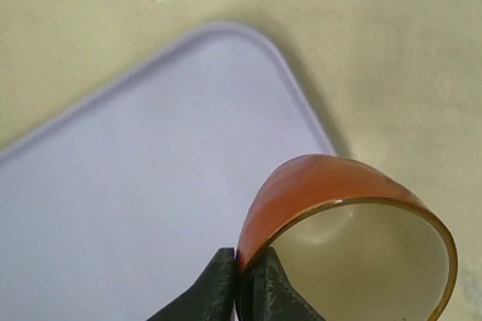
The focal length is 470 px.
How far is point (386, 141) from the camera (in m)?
0.25
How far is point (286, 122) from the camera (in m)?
0.25
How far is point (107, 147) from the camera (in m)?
0.27
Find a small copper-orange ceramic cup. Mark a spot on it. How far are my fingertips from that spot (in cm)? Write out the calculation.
Where the fingertips would meet: at (247, 261), depth ≈ 14.8 cm
Small copper-orange ceramic cup: at (366, 253), depth ≈ 16.7 cm
Ahead = object depth - fingertip depth = 16.7 - 14.8 = 1.9 cm
Right of the fingertips ≈ 4.1 cm
Down from the fingertips ≈ 0.0 cm
Straight-line distance = √(ahead² + right² + down²) = √(1.9² + 4.1² + 0.0²) = 4.5 cm
